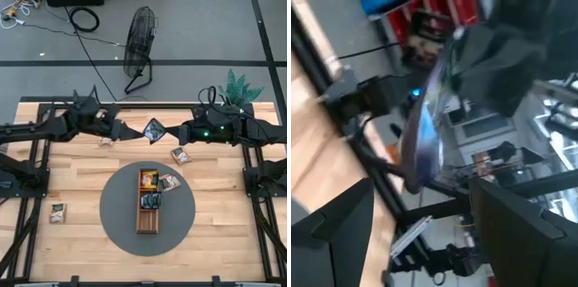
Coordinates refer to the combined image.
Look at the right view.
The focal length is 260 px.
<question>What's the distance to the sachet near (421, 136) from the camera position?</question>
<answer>About 5.0 in.</answer>
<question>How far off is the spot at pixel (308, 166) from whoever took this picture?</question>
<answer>The camera is 17.8 in from the spot at pixel (308, 166).</answer>
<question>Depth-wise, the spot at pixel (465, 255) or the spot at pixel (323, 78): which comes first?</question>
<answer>The spot at pixel (323, 78) is nearer the lens.</answer>
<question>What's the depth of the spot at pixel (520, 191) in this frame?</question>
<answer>Roughly 26.9 in from the viewpoint.</answer>
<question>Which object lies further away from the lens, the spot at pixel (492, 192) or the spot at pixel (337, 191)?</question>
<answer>The more distant is the spot at pixel (337, 191).</answer>
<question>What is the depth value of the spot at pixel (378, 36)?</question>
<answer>It's 165.2 in away.</answer>
